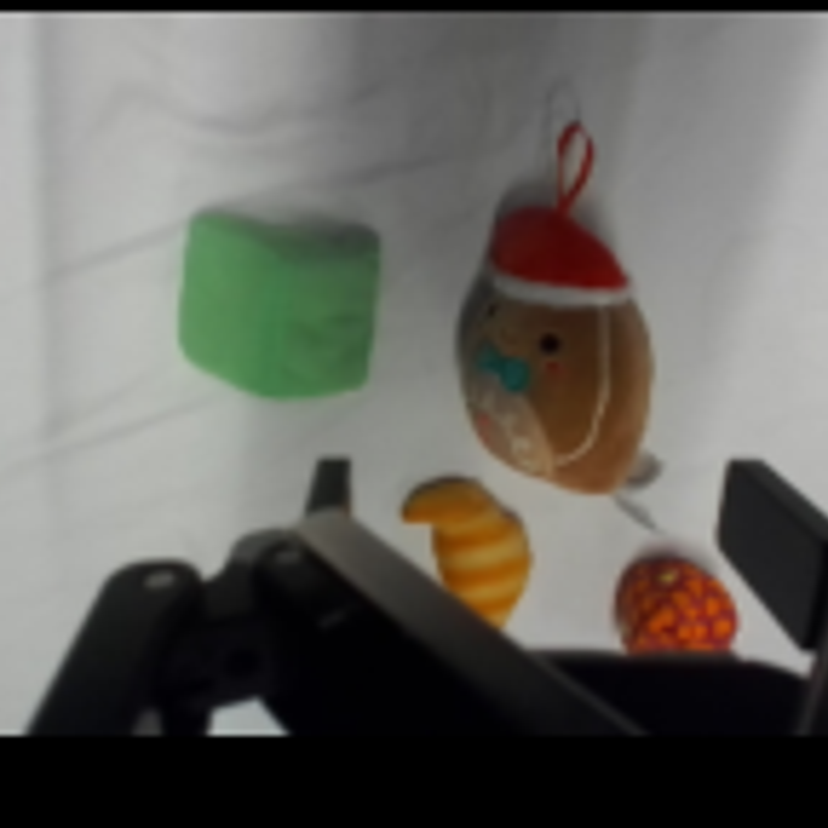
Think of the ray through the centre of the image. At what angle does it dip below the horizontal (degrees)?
68

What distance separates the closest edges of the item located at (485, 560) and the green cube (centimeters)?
7.7

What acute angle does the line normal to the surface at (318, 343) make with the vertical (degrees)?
32

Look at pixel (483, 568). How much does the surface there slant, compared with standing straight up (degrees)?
79

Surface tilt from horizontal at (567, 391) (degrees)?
23

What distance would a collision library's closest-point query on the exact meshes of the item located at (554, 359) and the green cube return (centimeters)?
4.7

